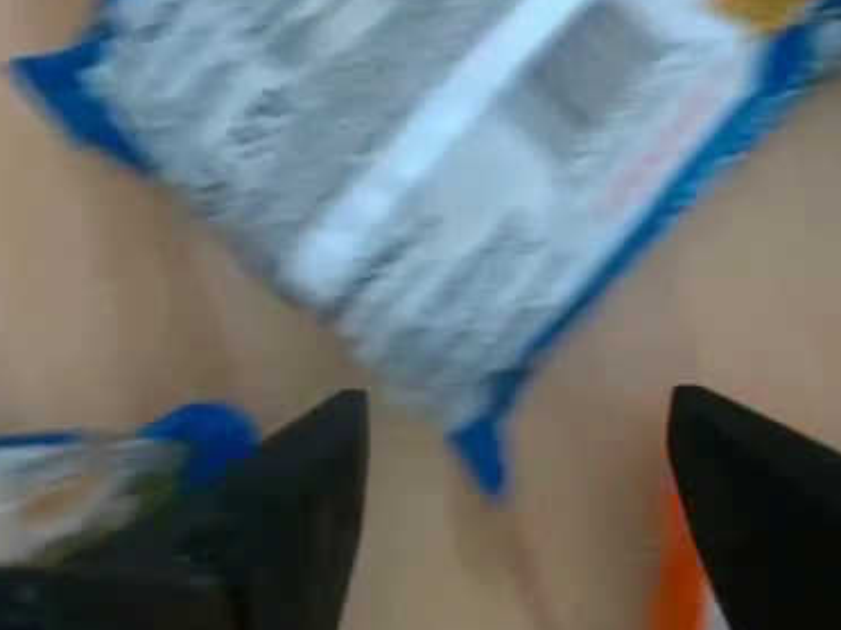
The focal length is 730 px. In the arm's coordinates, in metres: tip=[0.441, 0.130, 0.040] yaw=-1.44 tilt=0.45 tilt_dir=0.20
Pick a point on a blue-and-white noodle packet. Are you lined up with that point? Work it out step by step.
Blue-and-white noodle packet: at (444, 129)
Going straight down, the gripper lands at: (505, 398)
Gap right in the image ~ -0.011 m
Gap up in the image ~ 0.044 m
Image right, in the arm's axes = (cos(yaw), sin(yaw)) = (cos(-1.44), sin(-1.44)) = (0.130, -0.991)
Image up, in the arm's axes = (-sin(yaw), cos(yaw)) = (0.991, 0.130)
Move = gap right * image right + gap up * image up = -0.011 * (0.130, -0.991) + 0.044 * (0.991, 0.130) = (0.042, 0.017) m
Target = tip + move = (0.441, 0.130) + (0.042, 0.017) = (0.483, 0.147) m
Distance to move = sqrt(0.042**2 + 0.017**2) = 0.045 m
Lined up (within 0.02 m)? 0.045 >= 0.02, so no
